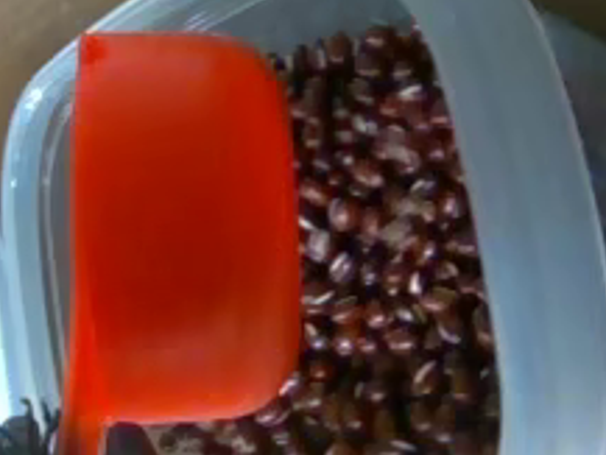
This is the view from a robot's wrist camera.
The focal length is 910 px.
What depth would a depth sensor at the camera report for the point at [473, 400]?
Answer:
16.6 cm
Please identify which of the point at [1, 18] and the point at [456, 6] is nearest the camera.
Answer:
The point at [456, 6]
Say which is nearer to the lens: the point at [361, 445] or the point at [129, 411].
Answer:
The point at [129, 411]
Is the point at [20, 76] further away from the camera than the point at [526, 249]? Yes or no?
Answer:
Yes
